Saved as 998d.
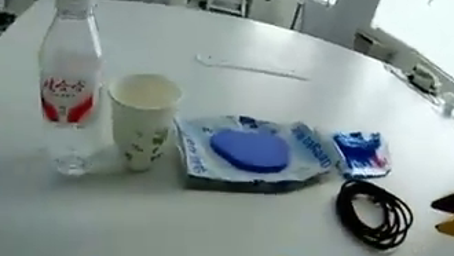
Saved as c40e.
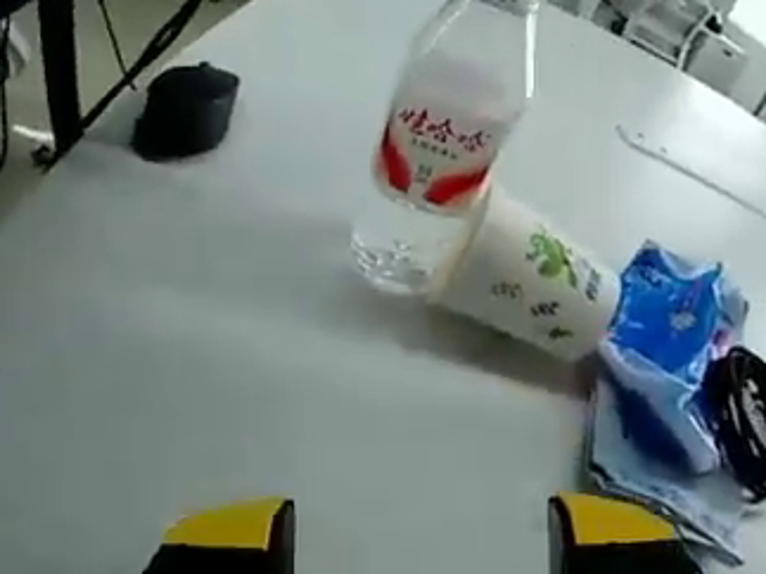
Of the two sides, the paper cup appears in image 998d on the left.
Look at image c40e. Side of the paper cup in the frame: right.
